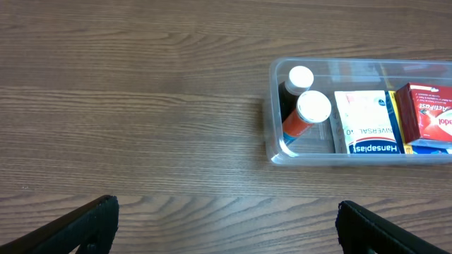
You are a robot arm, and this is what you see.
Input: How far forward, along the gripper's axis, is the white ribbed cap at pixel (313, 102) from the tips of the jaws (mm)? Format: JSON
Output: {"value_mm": 144}
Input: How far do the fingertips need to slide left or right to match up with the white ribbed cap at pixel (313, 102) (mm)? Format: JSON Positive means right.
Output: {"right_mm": 86}
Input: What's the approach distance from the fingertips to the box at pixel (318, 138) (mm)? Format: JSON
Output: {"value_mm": 249}
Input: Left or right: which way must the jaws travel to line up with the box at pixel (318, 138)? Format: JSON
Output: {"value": "right"}
